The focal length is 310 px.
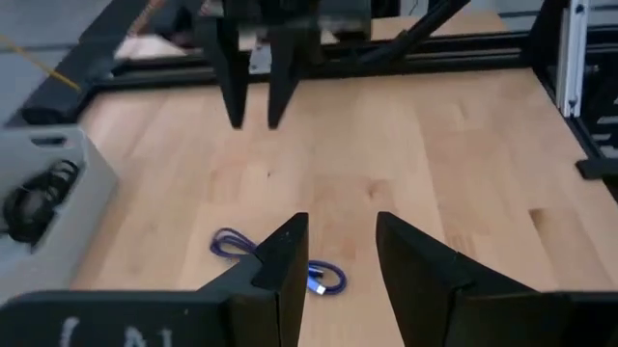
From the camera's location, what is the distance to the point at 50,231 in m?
0.316

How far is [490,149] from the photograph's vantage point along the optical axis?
393mm

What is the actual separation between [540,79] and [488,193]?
23.5cm

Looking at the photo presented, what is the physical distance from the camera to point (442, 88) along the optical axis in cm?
46.9

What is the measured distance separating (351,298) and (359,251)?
0.164ft

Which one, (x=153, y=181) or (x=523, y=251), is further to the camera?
(x=153, y=181)

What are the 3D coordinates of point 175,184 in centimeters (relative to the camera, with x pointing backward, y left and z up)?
(-41.3, 18.0, -1.0)

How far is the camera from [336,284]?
1.028ft

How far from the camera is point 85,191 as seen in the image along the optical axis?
36.3cm

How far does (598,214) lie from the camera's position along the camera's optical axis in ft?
1.074

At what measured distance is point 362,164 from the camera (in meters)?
0.399

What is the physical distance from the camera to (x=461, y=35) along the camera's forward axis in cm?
51.2

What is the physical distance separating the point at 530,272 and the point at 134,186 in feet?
1.551

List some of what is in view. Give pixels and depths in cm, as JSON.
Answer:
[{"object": "grey bin", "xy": [48, 169], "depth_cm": 41.5}]

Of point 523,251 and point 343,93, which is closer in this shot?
point 523,251

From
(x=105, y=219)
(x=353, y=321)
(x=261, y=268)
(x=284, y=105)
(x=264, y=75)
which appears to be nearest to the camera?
(x=261, y=268)

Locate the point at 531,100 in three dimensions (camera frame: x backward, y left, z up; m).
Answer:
(-0.435, -0.309, 0.107)

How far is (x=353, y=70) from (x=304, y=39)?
0.943ft
